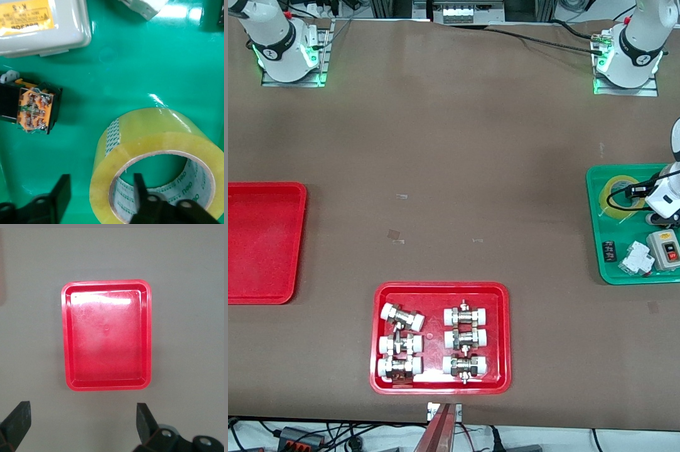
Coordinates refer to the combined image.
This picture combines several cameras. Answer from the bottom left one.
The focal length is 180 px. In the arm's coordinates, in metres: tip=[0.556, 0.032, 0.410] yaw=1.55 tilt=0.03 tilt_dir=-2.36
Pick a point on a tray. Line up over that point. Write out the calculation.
Tray: pixel (108, 335)
Spot straight below the gripper: (96, 347)
Offset right in the image ≈ 0.038 m
Offset up in the image ≈ 0.039 m
Image right, in the arm's axes = (cos(yaw), sin(yaw)) = (cos(1.55), sin(1.55)) = (0.021, 1.000)
Image up, in the arm's axes = (-sin(yaw), cos(yaw)) = (-1.000, 0.021)
Move = offset right · image right + offset up · image up = 0.038 · (0.021, 1.000) + 0.039 · (-1.000, 0.021) = (-0.038, 0.039) m
Goal = tip + move = (0.556, 0.032) + (-0.038, 0.039) = (0.518, 0.071) m
Distance to move = √((-0.038)² + 0.039²) = 0.054 m
Lined up before the move (within 0.02 m)? 0.054 ≥ 0.02, so no
